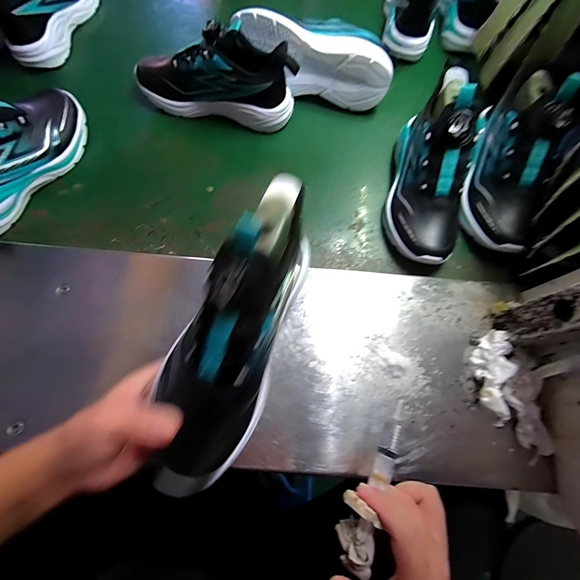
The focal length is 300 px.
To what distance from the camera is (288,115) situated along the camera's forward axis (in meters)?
0.492

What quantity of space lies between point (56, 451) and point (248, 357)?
0.163 m

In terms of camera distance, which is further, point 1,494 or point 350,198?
point 350,198

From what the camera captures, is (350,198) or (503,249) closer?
(503,249)

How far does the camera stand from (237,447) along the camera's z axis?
0.810ft

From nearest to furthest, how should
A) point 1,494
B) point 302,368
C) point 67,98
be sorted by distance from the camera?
point 1,494 → point 302,368 → point 67,98

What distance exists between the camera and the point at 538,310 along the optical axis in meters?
0.312

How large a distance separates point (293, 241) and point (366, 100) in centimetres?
37.8

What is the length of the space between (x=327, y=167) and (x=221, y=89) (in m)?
0.197

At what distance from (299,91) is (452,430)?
54.7 cm

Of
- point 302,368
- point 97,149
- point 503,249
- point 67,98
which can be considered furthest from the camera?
point 97,149

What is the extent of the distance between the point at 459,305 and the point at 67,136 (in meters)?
0.602

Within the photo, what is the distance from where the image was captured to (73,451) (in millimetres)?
222

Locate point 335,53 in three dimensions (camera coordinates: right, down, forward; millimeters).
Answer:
(69, -359, 454)

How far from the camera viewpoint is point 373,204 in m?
0.463

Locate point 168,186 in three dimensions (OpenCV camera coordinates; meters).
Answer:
(-0.185, -0.159, 0.456)

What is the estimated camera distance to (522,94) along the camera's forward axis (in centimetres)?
41.4

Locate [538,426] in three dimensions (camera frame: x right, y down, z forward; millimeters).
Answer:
(270, 148, 323)

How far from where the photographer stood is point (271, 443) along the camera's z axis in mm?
322

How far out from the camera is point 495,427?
334 mm

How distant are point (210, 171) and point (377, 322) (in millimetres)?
343

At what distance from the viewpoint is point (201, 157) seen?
477 mm

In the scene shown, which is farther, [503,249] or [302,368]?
[503,249]
